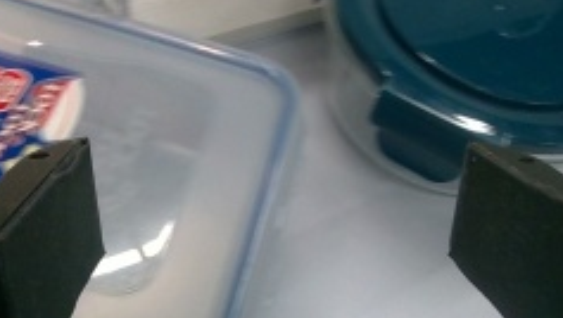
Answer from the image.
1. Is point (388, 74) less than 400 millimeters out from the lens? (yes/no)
yes
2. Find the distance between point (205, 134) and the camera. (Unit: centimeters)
17.4 centimeters
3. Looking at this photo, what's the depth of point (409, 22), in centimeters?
22.3 centimeters
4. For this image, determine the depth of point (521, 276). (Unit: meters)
0.091 meters
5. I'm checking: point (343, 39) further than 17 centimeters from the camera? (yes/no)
yes
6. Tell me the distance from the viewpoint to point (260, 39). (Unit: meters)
0.294 meters
